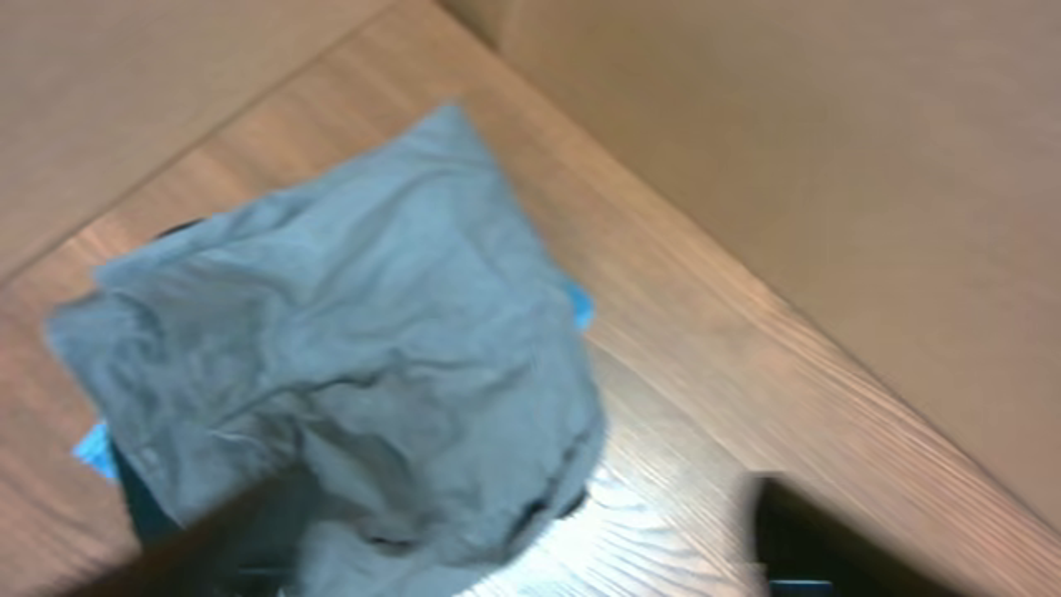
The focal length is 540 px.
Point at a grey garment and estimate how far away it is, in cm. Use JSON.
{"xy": [348, 357], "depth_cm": 32.3}
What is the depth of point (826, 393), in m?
0.533
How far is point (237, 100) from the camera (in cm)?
49.3
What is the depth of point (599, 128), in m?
0.552
